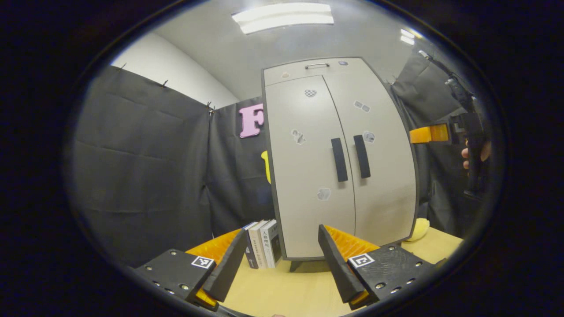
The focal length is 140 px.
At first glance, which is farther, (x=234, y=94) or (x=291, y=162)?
(x=234, y=94)

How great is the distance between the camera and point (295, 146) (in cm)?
47.9

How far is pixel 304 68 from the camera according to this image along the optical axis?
1.681ft

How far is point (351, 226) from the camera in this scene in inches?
14.80

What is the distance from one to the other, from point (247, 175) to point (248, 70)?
1.881 m

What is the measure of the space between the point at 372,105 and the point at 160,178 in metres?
1.168

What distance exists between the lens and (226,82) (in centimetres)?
195.9

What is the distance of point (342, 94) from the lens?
0.432m

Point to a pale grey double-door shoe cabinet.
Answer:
(308, 176)

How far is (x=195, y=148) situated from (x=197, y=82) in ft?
3.867

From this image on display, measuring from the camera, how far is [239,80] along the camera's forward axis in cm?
195.2

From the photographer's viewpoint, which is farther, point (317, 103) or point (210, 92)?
point (210, 92)

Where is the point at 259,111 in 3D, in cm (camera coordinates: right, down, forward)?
(-17.8, -47.1, 111.9)

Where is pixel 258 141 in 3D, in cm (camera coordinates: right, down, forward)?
(-17.4, -16.4, 107.7)

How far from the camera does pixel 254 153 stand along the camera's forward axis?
1.068 meters

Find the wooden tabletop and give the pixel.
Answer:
(282,290)

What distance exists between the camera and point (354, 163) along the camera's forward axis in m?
0.397

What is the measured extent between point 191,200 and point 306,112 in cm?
96.3

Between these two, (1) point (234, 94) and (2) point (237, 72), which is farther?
(1) point (234, 94)
